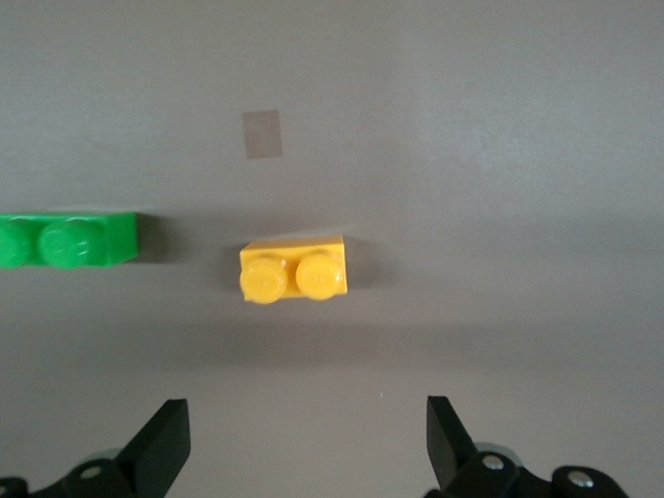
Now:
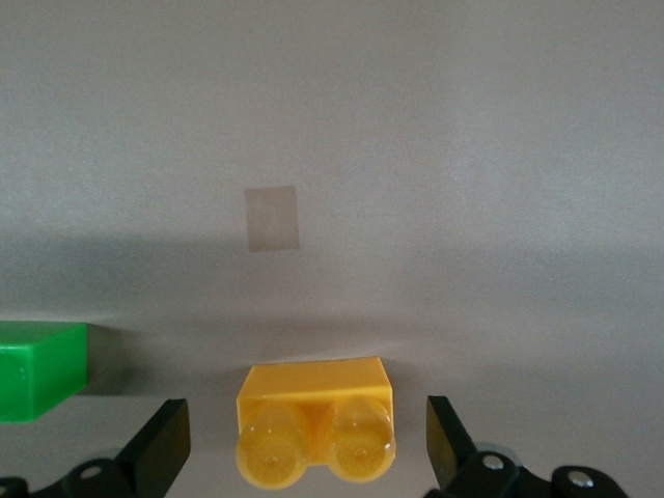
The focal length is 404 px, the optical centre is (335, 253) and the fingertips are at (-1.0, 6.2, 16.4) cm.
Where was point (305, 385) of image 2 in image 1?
[286, 247]
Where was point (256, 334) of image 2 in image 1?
[254, 218]
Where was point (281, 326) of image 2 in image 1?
[271, 212]
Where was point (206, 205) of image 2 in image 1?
[215, 125]
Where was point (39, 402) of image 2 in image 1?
[113, 255]
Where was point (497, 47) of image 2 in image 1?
out of view
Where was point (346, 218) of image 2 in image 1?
[316, 133]
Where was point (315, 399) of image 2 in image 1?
[292, 255]
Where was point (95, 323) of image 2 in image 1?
[141, 212]
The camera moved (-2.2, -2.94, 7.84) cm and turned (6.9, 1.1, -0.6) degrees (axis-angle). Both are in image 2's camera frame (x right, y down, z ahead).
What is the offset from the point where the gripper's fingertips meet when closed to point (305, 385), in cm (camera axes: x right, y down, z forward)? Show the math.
Match in image 1: (286, 247)
Lens distortion: small
With the camera's turn undone = (286, 247) rotated by (-6.9, -1.1, 0.6) degrees = (278, 295)
Disparity in y = 295 - 385 = -90 px
Pixels from centre = 295 - 253 = 42 px
Depth = (focal length * move down - pixels from centre * move ahead) / disparity = (404 * (-2.94) - 42 * 7.84) / (-90) = (-1187.76 - 329.28) / (-90) = -1517.04 / (-90) = 16.9 cm
Right of the camera = (x - centre x) * depth / focal length = (305 - 335) * 16.9 / 404 = -1.3 cm
Down from the camera = (y - centre y) * depth / focal length = (385 - 253) * 16.9 / 404 = 5.5 cm
From the fingertips = (right, down, depth) - fingertips = (-1.3, 5.5, 16.9) - (-1.0, 6.2, 16.4) = (-0.3, -0.7, 0.5) cm
If I closed now, would that point be between the fingertips? maybe
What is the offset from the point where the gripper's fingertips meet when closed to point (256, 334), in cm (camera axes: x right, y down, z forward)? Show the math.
Match in image 1: (254, 218)
Lens distortion: small
With the camera's turn undone = (254, 218) rotated by (-6.9, -1.1, 0.6) degrees = (246, 266)
Disparity in y = 266 - 334 = -68 px
Pixels from centre = 266 - 253 = 13 px
Depth = (focal length * move down - pixels from centre * move ahead) / disparity = (404 * (-2.94) - 13 * 7.84) / (-68) = (-1187.76 - 101.92) / (-68) = -1289.68 / (-68) = 19.0 cm
Right of the camera = (x - centre x) * depth / focal length = (256 - 335) * 19.0 / 404 = -3.7 cm
Down from the camera = (y - centre y) * depth / focal length = (334 - 253) * 19.0 / 404 = 3.8 cm
From the fingertips = (right, down, depth) - fingertips = (-3.7, 3.8, 19.0) - (-1.0, 6.2, 16.4) = (-2.7, -2.4, 2.6) cm
If I closed now, would that point be between the fingertips? no
